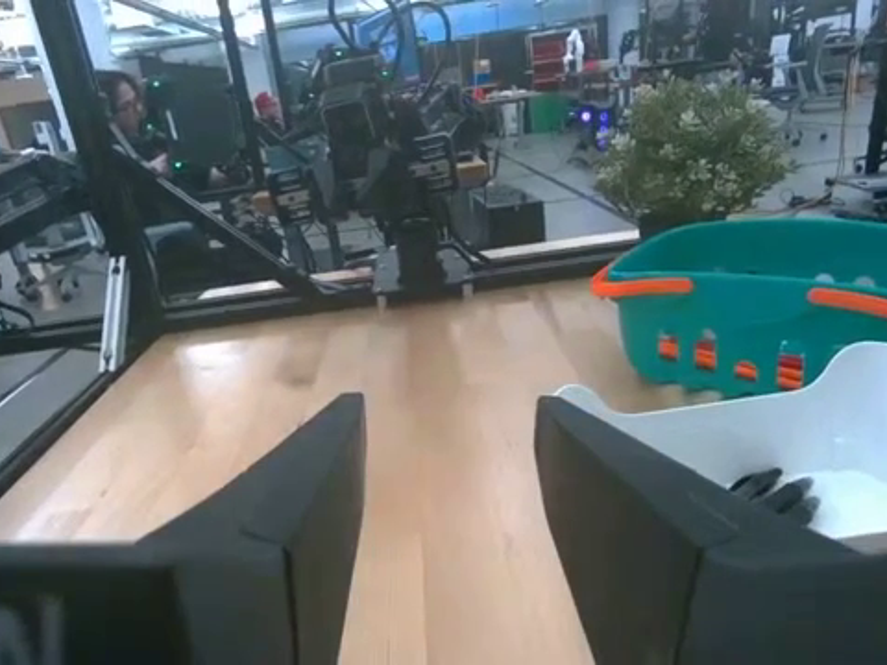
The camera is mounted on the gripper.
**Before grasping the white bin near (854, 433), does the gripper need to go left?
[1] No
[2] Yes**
[1] No

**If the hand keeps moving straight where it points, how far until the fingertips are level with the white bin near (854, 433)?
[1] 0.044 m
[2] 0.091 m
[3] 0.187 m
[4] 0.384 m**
[3] 0.187 m

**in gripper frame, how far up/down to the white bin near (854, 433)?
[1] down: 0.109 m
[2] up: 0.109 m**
[1] down: 0.109 m

